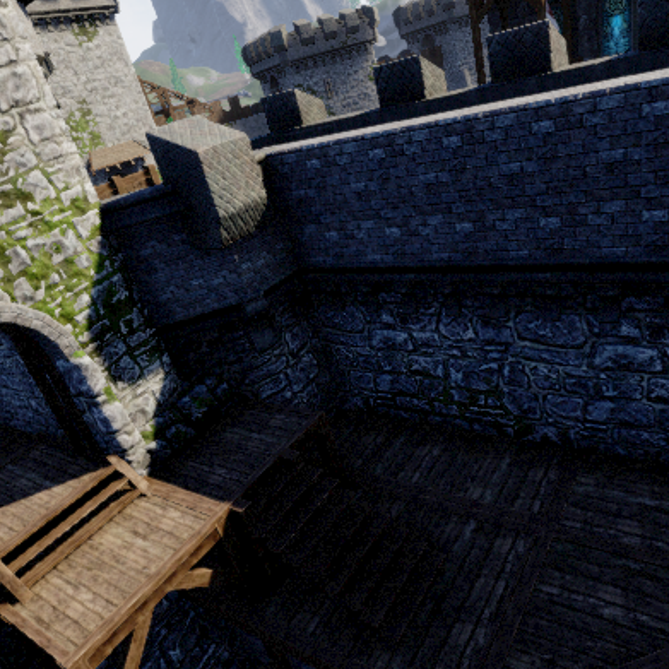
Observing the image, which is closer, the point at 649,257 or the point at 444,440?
the point at 649,257

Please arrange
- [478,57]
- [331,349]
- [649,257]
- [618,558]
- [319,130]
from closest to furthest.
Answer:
[649,257] → [618,558] → [331,349] → [319,130] → [478,57]

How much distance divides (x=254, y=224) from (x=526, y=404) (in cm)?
682

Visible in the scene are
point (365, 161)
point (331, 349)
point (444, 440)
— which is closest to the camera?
point (365, 161)

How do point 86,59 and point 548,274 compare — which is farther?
point 86,59

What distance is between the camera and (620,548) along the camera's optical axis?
901 centimetres

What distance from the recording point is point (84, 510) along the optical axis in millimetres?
9841

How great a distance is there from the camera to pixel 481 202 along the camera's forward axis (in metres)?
9.51

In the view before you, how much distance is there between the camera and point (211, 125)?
1076 centimetres

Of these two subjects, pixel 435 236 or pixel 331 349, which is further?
pixel 331 349

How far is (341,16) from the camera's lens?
55556 mm

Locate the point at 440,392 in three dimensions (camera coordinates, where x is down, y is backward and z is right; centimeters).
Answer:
(138, -1280, 251)

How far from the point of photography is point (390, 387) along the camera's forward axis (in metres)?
13.6

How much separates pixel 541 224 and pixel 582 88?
208 cm

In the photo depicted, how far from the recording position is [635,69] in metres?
10.7

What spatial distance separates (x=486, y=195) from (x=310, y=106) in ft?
28.7

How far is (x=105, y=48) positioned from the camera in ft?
144

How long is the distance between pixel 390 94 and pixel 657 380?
9.23 meters

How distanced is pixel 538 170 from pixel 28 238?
8412 millimetres

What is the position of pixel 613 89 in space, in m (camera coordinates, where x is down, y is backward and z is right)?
(-3.40, -7.66, 3.89)

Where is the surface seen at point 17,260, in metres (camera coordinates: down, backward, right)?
(-1.20, -9.17, -5.20)

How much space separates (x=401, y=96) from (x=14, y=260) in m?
9.66

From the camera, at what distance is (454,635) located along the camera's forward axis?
8.42m
